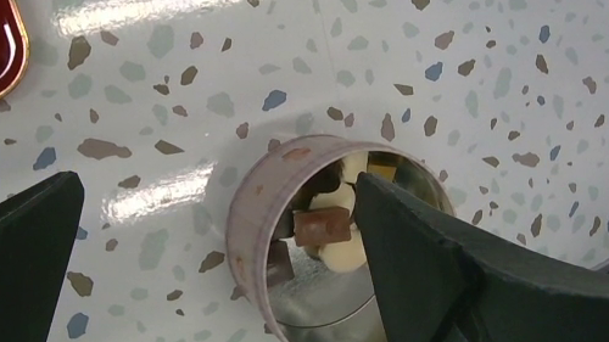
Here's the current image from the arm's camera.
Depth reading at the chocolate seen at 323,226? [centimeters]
29.6 cm

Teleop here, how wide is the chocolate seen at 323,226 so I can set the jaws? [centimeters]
2.1 cm

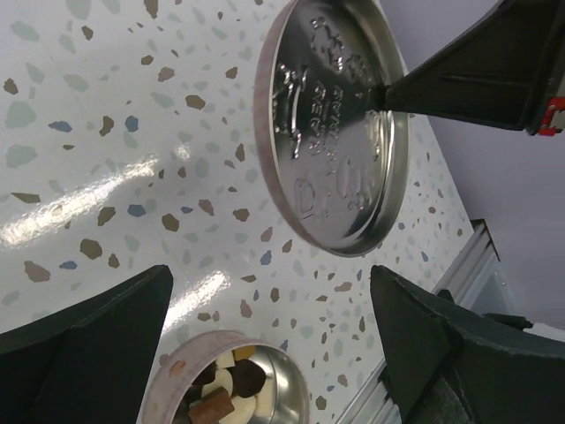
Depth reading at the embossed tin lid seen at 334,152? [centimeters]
18.6 cm

